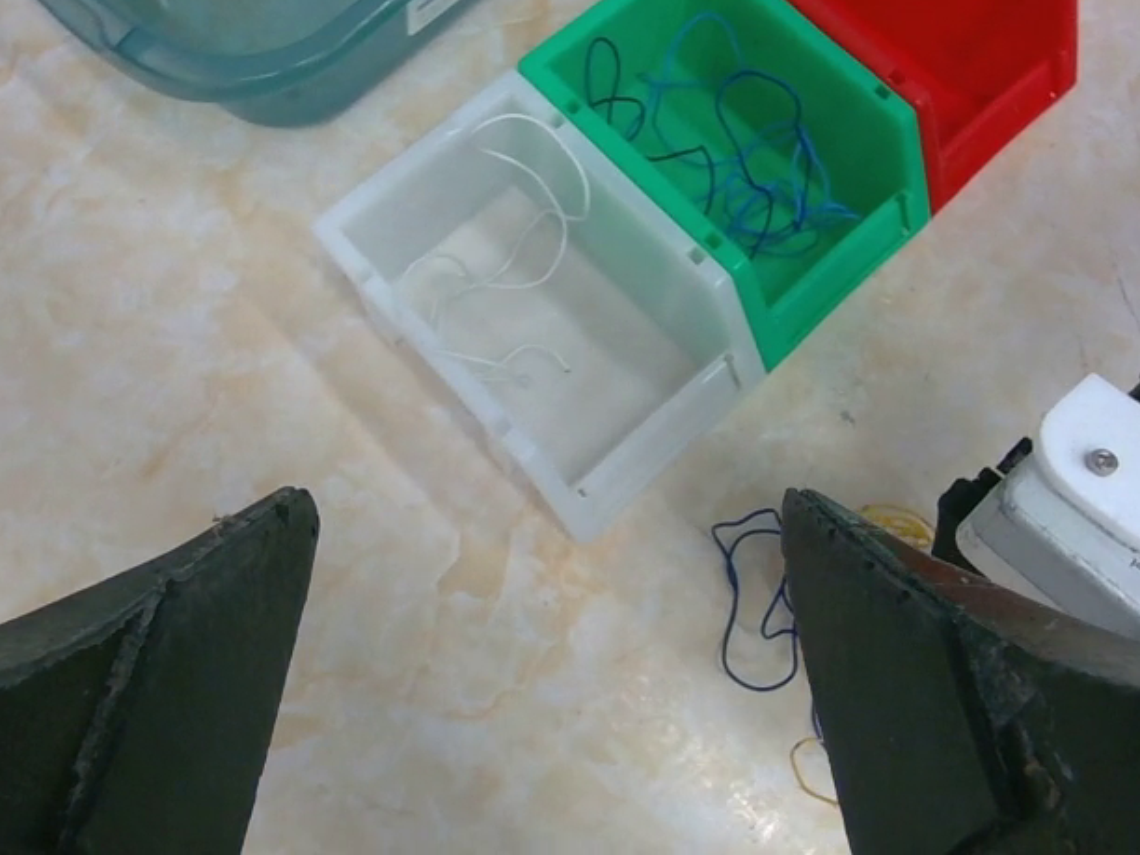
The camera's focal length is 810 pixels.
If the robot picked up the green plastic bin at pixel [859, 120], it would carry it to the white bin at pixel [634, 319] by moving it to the left in the frame.
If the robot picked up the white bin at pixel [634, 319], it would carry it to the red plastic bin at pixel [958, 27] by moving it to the right in the frame.
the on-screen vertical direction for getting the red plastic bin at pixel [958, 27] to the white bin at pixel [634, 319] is down
